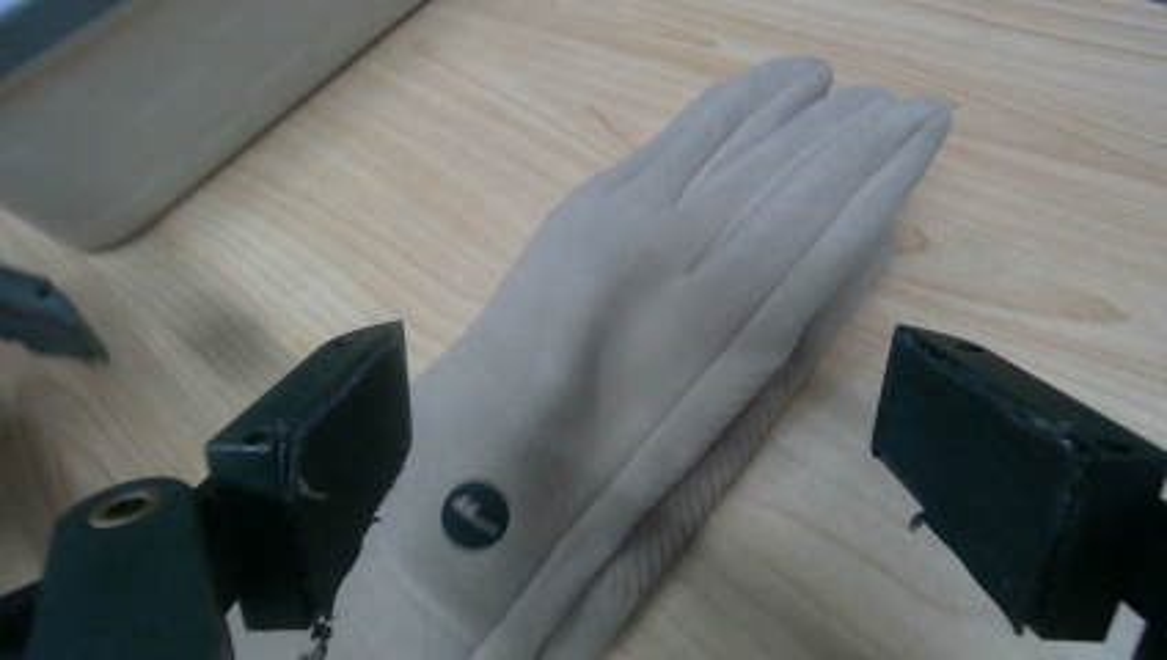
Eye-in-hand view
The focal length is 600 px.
Q: How wide must the gripper open to fit around the round badge at <474, 515>? Answer in centimetres.
A: 1.5 centimetres.
Q: From this vantage point, how far off is the round badge at <474, 515>? Answer in centimetres.
A: 13.2 centimetres.
Q: Compute the depth of the glove at <645, 336> in camera coordinates. Answer in centimetres.
A: 15.3 centimetres.
